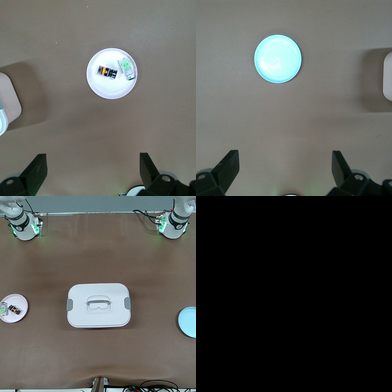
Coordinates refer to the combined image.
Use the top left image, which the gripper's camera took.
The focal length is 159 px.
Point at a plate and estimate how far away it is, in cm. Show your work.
Position in the image: (110, 92)
Opposite edges: (86, 73), (137, 73)
Apparent span = 137 - 86 = 51 px
Actual span ≈ 18.5 cm
Distance from the camera = focal length * actual span / apparent span = 159 * 18.5 / 51 = 57.7 cm
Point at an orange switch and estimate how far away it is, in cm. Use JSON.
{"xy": [107, 72], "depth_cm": 55.6}
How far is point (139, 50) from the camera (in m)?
0.56
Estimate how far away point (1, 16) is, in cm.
57.6
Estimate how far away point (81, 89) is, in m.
0.62
